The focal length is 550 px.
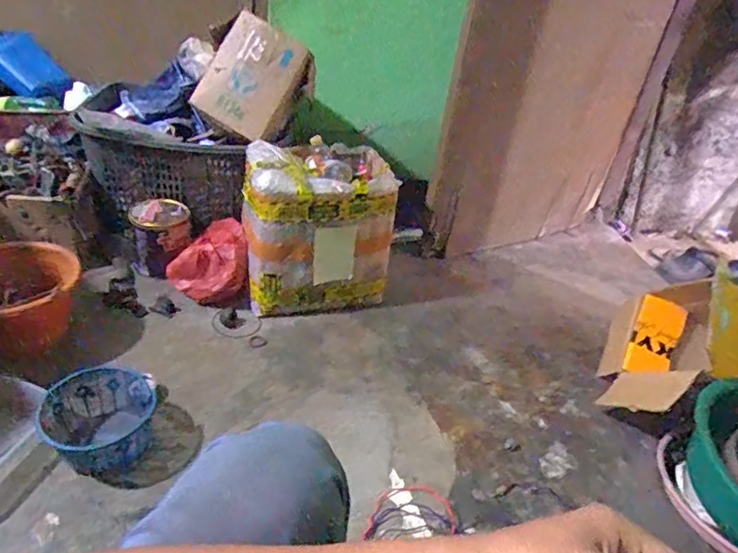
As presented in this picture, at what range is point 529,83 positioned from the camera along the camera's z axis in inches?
61.95

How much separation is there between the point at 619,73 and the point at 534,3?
0.36 m

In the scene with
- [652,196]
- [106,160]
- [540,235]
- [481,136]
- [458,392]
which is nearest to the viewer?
[458,392]

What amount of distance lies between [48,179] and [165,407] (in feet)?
2.10

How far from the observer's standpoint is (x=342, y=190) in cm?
118.2

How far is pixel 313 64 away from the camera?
1393 millimetres

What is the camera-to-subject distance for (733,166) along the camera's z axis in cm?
195.0

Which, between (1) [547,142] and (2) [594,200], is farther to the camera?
(2) [594,200]

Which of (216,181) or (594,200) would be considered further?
(594,200)

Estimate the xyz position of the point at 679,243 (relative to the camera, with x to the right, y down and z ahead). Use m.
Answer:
(1.156, -0.120, 2.114)

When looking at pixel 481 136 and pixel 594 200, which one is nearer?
pixel 481 136

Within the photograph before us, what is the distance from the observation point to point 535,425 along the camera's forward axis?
114.2 cm

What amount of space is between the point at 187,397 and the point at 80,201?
58.1cm

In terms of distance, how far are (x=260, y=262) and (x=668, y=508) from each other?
0.93 meters

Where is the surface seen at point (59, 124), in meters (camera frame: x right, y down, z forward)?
(-0.721, -0.353, 1.256)

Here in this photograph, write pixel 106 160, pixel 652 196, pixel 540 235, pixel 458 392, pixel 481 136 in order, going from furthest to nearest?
pixel 652 196 → pixel 540 235 → pixel 481 136 → pixel 106 160 → pixel 458 392

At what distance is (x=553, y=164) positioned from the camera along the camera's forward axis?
1.73m

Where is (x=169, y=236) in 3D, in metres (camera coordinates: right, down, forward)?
(-0.486, -0.098, 1.321)

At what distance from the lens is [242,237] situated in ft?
4.07

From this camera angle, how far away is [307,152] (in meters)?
1.31

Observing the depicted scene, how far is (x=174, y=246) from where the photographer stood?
1338mm

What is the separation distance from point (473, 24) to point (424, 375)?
0.87m

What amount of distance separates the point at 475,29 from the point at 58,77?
1.02m
